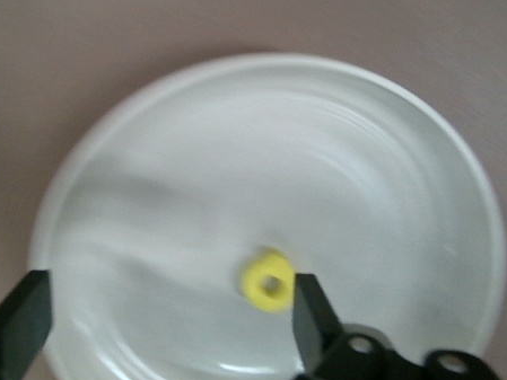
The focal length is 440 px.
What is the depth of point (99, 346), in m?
0.200
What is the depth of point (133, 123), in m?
0.172
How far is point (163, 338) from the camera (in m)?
0.209
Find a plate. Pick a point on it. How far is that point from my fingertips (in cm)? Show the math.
Where the fingertips would meet: pixel (176, 285), depth ≈ 16.4 cm
Plate: pixel (306, 159), depth ≈ 19.4 cm
Forward = object depth − fingertip depth = 19.4 − 16.4 = 3.0 cm
Right of the fingertips ≈ 5.6 cm
Down from the fingertips ≈ -4.5 cm
Straight-line distance = √(forward² + right² + down²) = √(3.0² + 5.6² + (-4.5)²) = 7.8 cm
